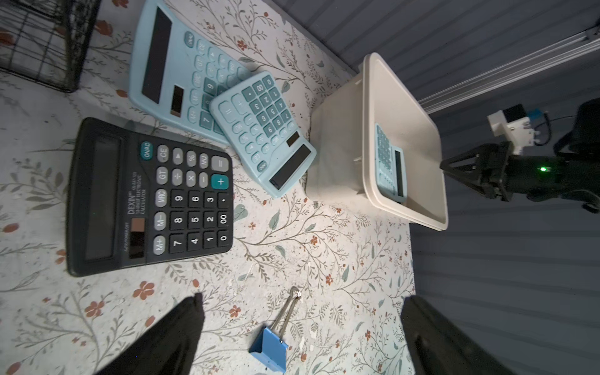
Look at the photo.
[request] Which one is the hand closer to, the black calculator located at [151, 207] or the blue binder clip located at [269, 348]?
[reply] The black calculator
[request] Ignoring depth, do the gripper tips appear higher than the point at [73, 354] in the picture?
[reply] Yes
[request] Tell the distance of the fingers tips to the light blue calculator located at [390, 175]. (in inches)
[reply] 14.1 inches
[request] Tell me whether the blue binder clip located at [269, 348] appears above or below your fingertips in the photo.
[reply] Below
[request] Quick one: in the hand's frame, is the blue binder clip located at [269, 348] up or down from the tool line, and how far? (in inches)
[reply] Down by 8.0 inches
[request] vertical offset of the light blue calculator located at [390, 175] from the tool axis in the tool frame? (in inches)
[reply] Down by 2.9 inches
